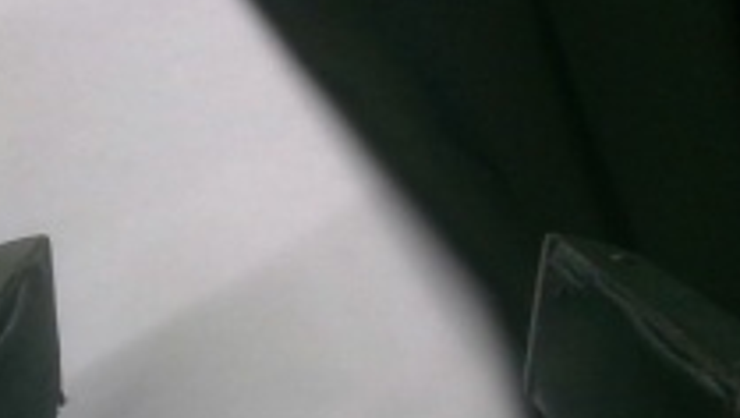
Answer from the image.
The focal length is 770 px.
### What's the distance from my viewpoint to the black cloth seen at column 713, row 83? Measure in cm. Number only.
20.2

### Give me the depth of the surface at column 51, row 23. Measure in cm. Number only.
15.0

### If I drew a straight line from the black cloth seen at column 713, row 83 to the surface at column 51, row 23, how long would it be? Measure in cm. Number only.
15.4

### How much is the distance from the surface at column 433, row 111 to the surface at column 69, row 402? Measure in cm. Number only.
9.7

